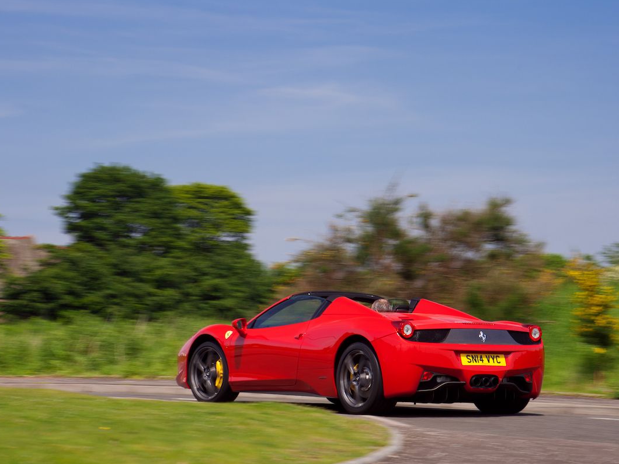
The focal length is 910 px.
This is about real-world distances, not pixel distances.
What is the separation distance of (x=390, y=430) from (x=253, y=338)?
10.6 ft

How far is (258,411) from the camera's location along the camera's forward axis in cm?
863

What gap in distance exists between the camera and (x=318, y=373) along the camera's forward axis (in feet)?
31.7

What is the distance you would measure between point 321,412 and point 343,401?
509mm

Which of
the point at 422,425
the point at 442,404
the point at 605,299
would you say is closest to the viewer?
the point at 422,425

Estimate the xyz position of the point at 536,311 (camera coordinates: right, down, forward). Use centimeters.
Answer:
(553, 193, 2209)

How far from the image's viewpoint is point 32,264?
1758 inches

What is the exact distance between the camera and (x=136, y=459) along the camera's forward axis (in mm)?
5760

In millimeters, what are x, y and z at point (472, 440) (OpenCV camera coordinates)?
(1311, 1674, 7305)

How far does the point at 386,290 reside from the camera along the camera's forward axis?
22531 millimetres

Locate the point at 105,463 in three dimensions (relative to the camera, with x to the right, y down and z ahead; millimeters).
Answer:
(-1247, 1420, 5594)

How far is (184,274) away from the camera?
4403 cm

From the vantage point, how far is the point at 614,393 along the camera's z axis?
12.6 metres

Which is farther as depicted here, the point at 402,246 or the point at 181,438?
the point at 402,246

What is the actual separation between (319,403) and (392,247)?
1199 centimetres

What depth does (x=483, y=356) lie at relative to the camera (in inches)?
358

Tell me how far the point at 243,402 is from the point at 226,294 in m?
34.9

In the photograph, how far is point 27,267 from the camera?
42.4 m

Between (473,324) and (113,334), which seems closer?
(473,324)

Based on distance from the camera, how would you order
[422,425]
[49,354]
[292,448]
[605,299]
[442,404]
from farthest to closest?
[49,354] > [605,299] > [442,404] > [422,425] > [292,448]

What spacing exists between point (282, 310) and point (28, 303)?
106ft

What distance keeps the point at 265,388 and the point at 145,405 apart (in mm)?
1897

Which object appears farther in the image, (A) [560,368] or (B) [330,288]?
(B) [330,288]
